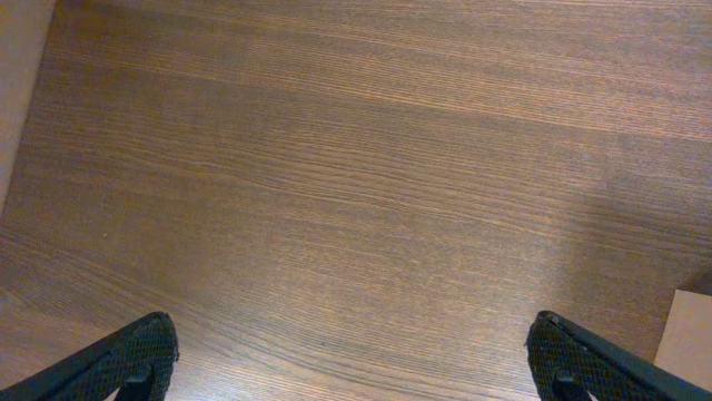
(1) In 3D, how far are the fingertips from the container at pixel (688, 341)? (Unit: metres)
Solution: Looks like 0.338m.
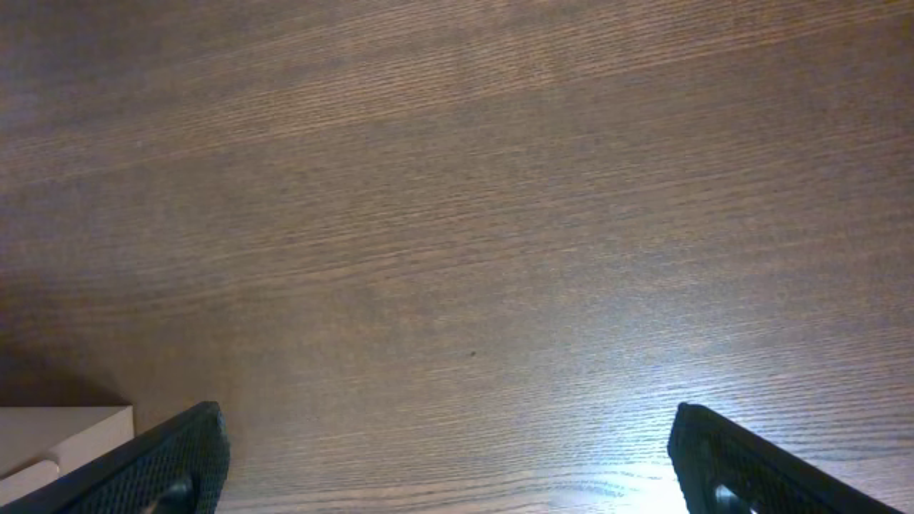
(2) In 3D, how far are the fingertips from the container at pixel (59, 437)? (Unit: metres)
Solution: Looks like 0.291m.
